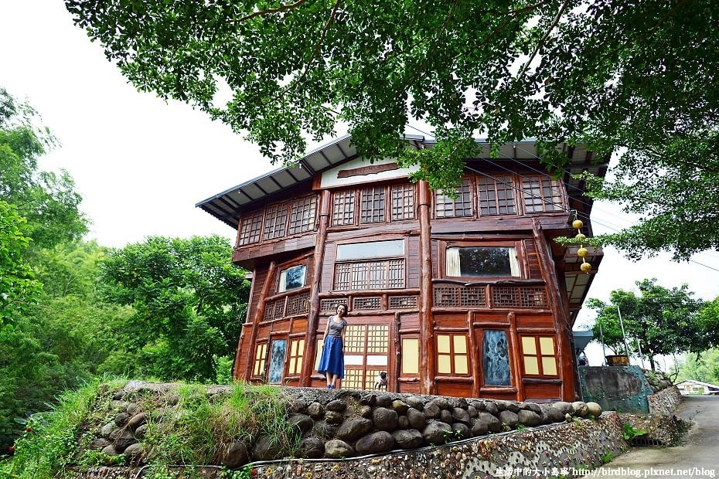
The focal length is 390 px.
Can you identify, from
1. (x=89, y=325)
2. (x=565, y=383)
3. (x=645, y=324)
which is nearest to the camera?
(x=565, y=383)

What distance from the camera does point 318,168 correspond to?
1631cm

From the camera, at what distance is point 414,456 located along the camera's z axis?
4766mm

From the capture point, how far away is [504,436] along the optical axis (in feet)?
19.1

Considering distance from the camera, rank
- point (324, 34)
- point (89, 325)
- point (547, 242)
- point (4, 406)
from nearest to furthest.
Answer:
point (324, 34), point (547, 242), point (4, 406), point (89, 325)

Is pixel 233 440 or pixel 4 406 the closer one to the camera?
pixel 233 440

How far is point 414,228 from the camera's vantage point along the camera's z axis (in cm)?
1403

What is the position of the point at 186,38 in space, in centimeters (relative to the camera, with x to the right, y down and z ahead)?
(-192, -224, 438)

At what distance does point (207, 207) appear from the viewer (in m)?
18.3

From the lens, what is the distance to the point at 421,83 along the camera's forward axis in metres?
5.04

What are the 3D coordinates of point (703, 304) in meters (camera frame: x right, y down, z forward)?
(22.17, 4.16, 25.42)

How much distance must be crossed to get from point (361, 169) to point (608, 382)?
11938mm

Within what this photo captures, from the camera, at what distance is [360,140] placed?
5.77m

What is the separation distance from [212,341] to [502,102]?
1700 centimetres

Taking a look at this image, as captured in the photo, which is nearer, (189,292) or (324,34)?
(324,34)

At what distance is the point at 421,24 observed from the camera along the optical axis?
440 cm

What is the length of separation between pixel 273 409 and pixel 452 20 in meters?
5.01

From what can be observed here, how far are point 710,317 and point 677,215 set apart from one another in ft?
73.5

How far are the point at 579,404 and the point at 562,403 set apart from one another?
1.39ft

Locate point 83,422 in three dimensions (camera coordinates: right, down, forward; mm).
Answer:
(-4291, 2859, 6137)

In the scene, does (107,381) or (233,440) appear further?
(107,381)

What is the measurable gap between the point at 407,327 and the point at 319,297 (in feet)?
11.0

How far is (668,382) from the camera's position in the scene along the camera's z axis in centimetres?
2336
